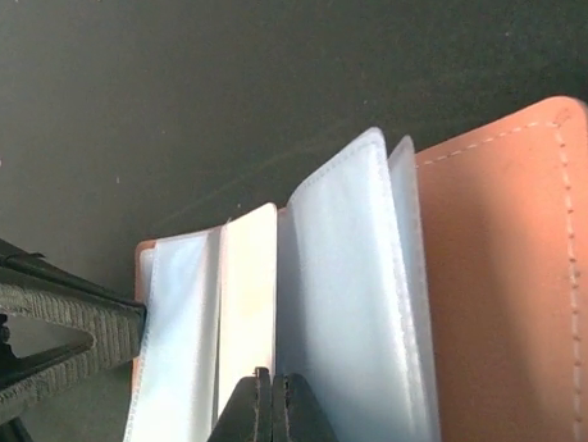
Is pixel (x=163, y=409) at a shallower depth than pixel (x=449, y=174)?
No
From this vantage point, how far off is pixel (x=519, y=4)? Roughly is fine. Use a full sentence.
Pixel (x=519, y=4) is at a depth of 11cm.
Which is closer to where the photo was taken from, pixel (x=217, y=124) or pixel (x=49, y=244)? Use a full sentence.
When pixel (x=217, y=124) and pixel (x=49, y=244) are compared by distance to the camera, the closer is pixel (x=217, y=124).
the depth at pixel (x=242, y=306)? Roughly is fine. Use a full sentence.
The estimated depth of pixel (x=242, y=306) from the camera is 12cm.
Distance from pixel (x=406, y=347) to pixel (x=242, y=306)? Roughly is fine. Use a full sentence.
Between pixel (x=242, y=306) and pixel (x=406, y=347), the distance is 5cm.
Depth reading at pixel (x=406, y=347)? Roughly is fine. Use a full sentence.
Measured from the camera, pixel (x=406, y=347) is 9cm away.
